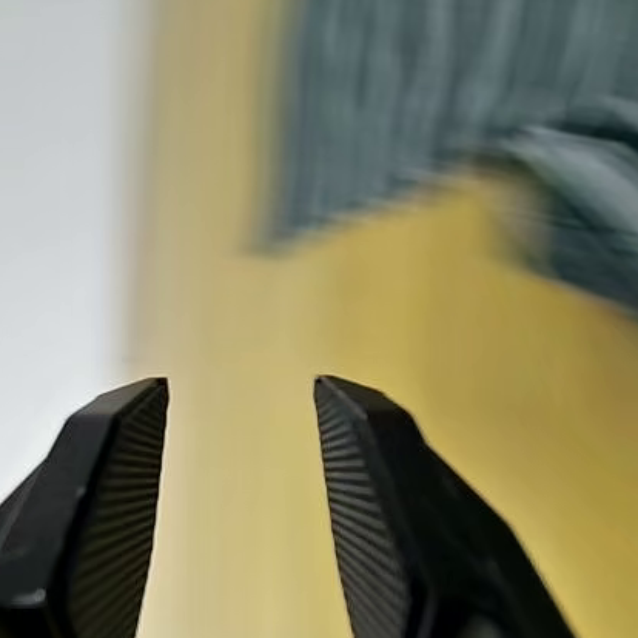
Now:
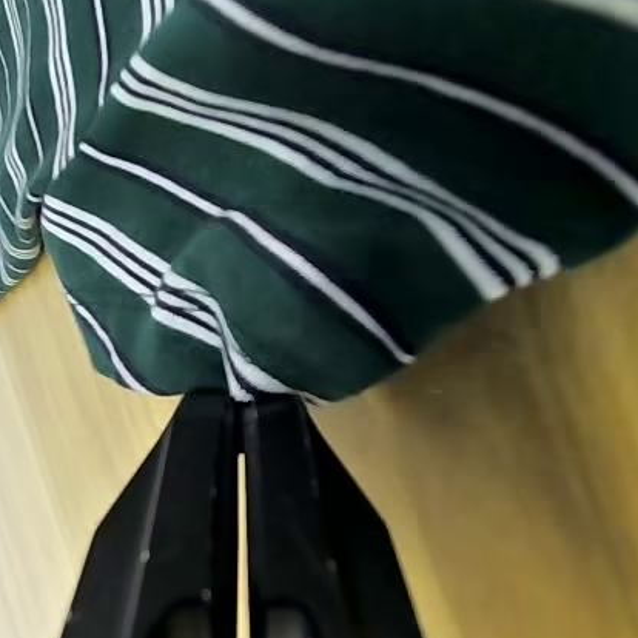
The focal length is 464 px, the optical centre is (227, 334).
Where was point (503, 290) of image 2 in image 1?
out of view
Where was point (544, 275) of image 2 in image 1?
out of view
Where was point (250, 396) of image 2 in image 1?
moved
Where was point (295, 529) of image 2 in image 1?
on the gripper
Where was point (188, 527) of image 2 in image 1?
on the gripper
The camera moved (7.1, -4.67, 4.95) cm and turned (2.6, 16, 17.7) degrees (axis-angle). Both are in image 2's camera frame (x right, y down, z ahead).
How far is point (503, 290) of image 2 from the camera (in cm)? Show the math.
In image 1: out of view, so can't triangulate
Estimated depth ~ 8.1 cm
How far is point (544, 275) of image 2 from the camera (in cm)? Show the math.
In image 1: out of view, so can't triangulate
Estimated depth ~ 7.9 cm
